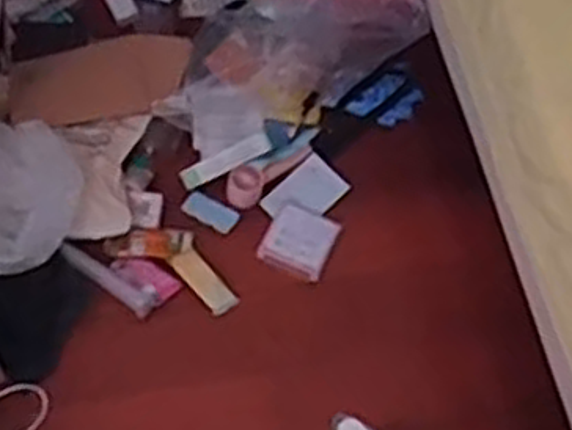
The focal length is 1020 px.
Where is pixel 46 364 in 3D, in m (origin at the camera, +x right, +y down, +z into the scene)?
(-0.331, 0.207, 1.404)

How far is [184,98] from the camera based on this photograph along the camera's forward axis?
1.573 m

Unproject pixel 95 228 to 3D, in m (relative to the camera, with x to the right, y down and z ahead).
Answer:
(-0.277, 0.019, 1.475)

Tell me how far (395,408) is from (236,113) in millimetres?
519

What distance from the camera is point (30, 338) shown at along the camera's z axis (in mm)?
1401

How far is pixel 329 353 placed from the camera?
1490mm

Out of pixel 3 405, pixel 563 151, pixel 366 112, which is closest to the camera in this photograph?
pixel 563 151

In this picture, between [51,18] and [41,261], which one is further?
[51,18]

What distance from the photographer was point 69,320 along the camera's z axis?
1.432 metres

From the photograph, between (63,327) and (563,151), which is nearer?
(563,151)

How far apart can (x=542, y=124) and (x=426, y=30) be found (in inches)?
18.43

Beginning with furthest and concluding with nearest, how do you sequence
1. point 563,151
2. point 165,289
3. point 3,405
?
point 165,289 > point 3,405 > point 563,151

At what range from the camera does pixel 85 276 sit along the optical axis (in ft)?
4.779

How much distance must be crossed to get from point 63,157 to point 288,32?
413 millimetres

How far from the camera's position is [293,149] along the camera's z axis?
63.41 inches

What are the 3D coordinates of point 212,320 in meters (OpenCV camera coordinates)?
(-0.107, 0.155, 1.484)

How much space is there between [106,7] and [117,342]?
24.30 inches

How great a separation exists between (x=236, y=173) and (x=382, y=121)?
11.49 inches

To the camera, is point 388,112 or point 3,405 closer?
point 3,405

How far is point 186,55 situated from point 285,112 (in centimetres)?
17.9

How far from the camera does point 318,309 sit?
1515mm

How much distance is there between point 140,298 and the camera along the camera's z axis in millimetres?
1468

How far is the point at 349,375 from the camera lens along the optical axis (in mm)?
1478
